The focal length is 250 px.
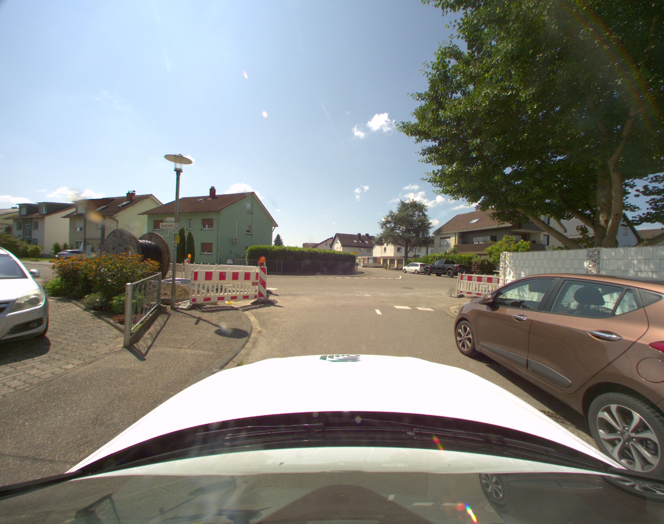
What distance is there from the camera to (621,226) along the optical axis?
6.82 metres

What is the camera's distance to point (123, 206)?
35.3 metres

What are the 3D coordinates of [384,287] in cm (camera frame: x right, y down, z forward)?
(264, 149, 1378)

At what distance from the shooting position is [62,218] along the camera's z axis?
40837mm

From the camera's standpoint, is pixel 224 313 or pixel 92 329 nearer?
pixel 92 329

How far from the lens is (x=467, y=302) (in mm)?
4429

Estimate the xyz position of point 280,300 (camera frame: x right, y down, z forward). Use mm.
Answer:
(-1999, 1407, 8912)

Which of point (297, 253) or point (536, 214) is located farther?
point (297, 253)

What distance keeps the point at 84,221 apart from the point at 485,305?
5097 centimetres

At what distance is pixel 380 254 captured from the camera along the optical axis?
234 ft

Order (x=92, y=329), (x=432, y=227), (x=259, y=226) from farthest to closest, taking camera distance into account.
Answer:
1. (x=432, y=227)
2. (x=259, y=226)
3. (x=92, y=329)

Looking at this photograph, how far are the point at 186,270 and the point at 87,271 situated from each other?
16.7 ft

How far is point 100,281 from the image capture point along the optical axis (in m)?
6.93

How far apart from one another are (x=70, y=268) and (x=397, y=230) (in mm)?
45910

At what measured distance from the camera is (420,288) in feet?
45.7

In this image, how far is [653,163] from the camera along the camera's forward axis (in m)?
4.57

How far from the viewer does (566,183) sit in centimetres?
683

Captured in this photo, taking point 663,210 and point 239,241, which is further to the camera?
point 239,241

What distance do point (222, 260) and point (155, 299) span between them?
72.8 ft

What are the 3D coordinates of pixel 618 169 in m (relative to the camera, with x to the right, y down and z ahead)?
(5.72, -1.82, 5.04)

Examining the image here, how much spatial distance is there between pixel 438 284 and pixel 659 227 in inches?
413

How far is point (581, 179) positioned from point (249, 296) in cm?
1012

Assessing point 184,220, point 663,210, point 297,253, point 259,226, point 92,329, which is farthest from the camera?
point 259,226
